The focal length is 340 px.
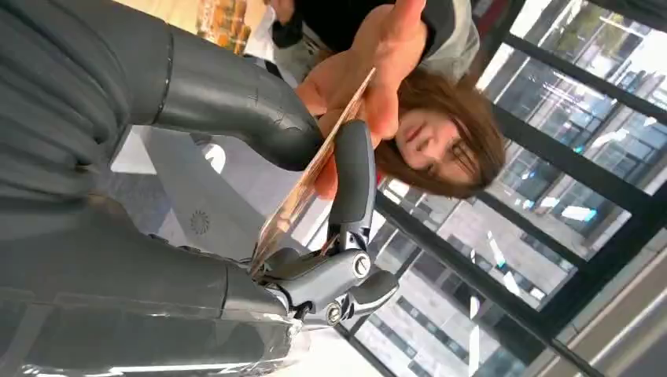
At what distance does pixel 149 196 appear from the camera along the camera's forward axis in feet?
5.73

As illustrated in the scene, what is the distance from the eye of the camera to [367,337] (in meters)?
3.79

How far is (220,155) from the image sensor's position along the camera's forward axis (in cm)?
203.2

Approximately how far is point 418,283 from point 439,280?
227mm

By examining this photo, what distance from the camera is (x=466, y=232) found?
10.836 feet

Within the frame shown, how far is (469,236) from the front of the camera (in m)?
3.28

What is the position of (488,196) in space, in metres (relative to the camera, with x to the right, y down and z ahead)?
(1.458, 0.055, 3.197)

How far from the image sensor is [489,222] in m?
3.22

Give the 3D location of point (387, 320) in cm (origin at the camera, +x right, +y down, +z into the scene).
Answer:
(58.6, 143.3, 373.6)

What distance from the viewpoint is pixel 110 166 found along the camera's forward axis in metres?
1.42

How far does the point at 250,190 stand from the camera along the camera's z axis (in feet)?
8.42

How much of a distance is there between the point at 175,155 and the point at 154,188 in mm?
433

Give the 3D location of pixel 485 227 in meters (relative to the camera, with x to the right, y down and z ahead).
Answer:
(1.444, 0.348, 3.232)

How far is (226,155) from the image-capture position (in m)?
2.09

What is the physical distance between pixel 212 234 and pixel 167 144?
0.47m
